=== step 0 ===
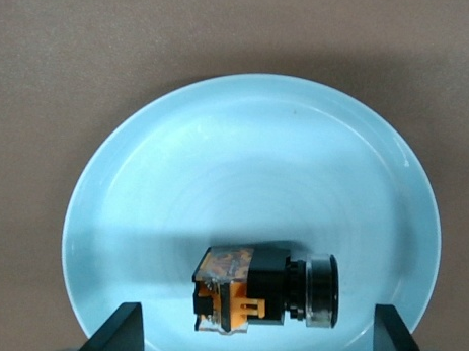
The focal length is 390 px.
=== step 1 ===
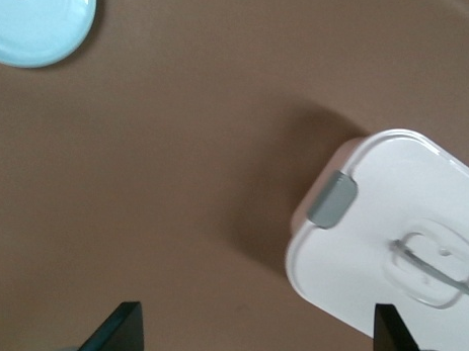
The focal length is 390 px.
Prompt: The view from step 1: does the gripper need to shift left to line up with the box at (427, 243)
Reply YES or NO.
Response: NO.

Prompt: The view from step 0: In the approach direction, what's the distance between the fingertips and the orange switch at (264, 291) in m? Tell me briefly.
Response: 0.013 meters ahead.

